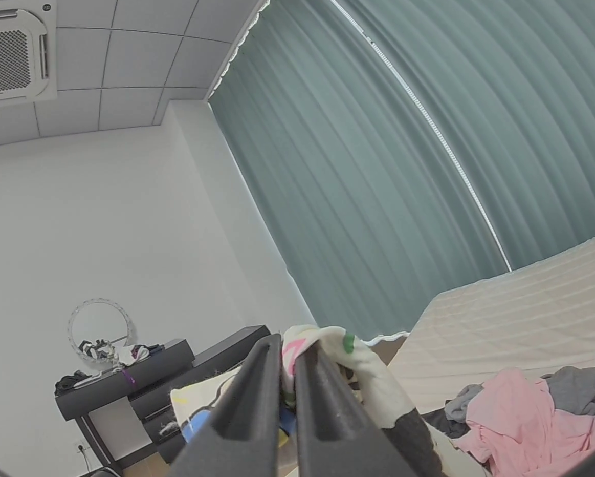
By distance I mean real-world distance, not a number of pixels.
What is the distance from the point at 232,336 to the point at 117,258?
1.192 m

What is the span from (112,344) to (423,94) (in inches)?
106.05

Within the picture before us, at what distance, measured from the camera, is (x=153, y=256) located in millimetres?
2160

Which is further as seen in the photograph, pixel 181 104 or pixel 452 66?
pixel 181 104

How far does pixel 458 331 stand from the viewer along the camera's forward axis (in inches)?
36.15

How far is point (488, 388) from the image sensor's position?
0.435 m

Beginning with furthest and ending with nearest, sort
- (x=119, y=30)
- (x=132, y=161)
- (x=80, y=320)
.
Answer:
(x=132, y=161) > (x=80, y=320) > (x=119, y=30)

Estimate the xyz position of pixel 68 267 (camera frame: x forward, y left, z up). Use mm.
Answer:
(1680, 1808, -294)

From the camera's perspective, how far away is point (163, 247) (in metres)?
2.240

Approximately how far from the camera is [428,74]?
119.2 centimetres

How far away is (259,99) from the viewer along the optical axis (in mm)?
2088

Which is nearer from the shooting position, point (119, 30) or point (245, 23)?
point (119, 30)

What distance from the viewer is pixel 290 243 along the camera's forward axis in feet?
7.763

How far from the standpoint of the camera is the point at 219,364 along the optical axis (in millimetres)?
1870

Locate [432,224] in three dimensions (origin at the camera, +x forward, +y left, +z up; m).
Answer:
(1.485, -0.802, 0.068)

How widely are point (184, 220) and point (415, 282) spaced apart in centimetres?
207.7

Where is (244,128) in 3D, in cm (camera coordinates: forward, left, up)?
(232.5, 50.0, 102.6)

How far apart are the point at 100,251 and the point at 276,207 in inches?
62.36

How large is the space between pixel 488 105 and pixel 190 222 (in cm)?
252.3

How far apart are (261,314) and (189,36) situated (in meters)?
2.435

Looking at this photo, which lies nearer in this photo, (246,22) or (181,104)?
(246,22)

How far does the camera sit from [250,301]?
7.410 ft

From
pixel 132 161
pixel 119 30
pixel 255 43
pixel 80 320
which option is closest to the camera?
pixel 119 30
